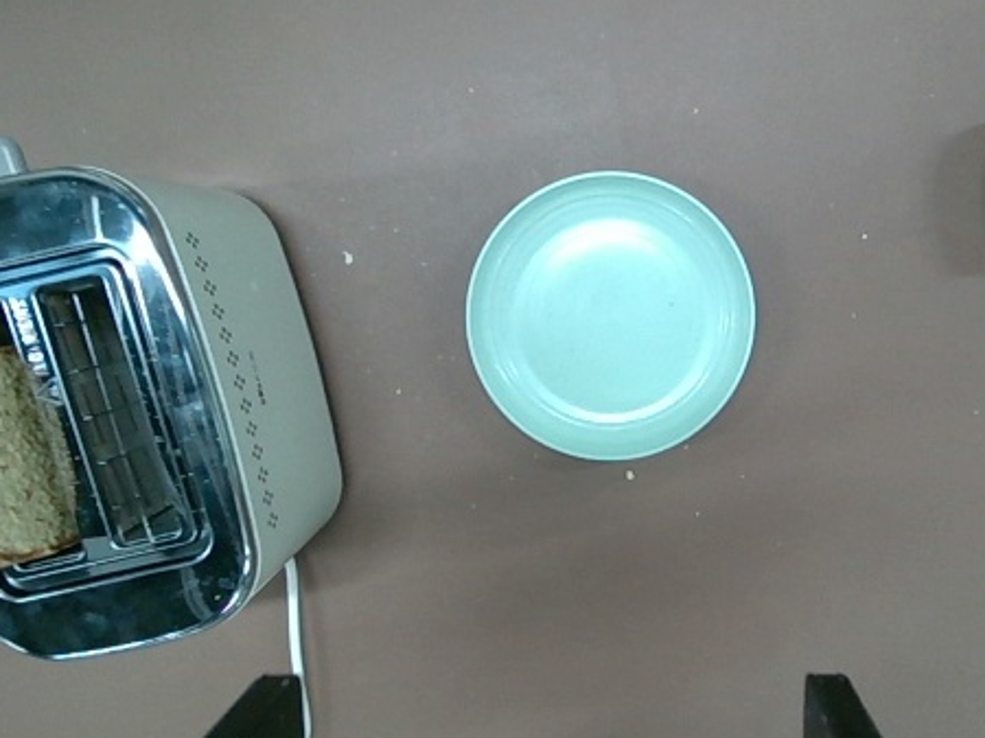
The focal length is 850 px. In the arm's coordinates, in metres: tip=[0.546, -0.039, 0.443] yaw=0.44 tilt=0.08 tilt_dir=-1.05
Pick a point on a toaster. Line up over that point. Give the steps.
Toaster: at (145, 296)
Where the gripper would land: (593, 356)
Gap right in the picture ≈ -0.218 m
Gap up in the picture ≈ 0.061 m
Picture right, in the arm's axes = (cos(yaw), sin(yaw)) = (cos(0.44), sin(0.44)) = (0.905, 0.426)
Picture up, in the arm's axes = (-sin(yaw), cos(yaw)) = (-0.426, 0.905)
Move = gap right × picture right + gap up × picture up = -0.218 × (0.905, 0.426) + 0.061 × (-0.426, 0.905) = (-0.223, -0.038) m
Goal = tip + move = (0.546, -0.039) + (-0.223, -0.038) = (0.323, -0.077) m
Length of the move = √((-0.223)² + (-0.038)²) = 0.226 m
Lined up already (within 0.02 m)? 0.226 ≥ 0.02, so no
